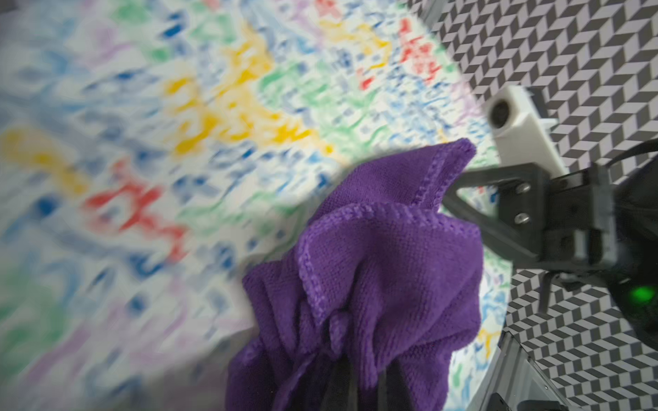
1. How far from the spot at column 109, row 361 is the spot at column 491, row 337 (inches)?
Roughly 7.7 inches.
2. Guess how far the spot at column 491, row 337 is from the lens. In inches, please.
6.0 inches, roughly.
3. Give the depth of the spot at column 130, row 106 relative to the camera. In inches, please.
Roughly 3.5 inches.
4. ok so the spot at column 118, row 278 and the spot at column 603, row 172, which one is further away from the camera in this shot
The more distant is the spot at column 603, row 172.
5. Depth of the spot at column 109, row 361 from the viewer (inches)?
That's 2.7 inches.
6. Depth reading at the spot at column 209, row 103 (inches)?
I'd say 3.9 inches.
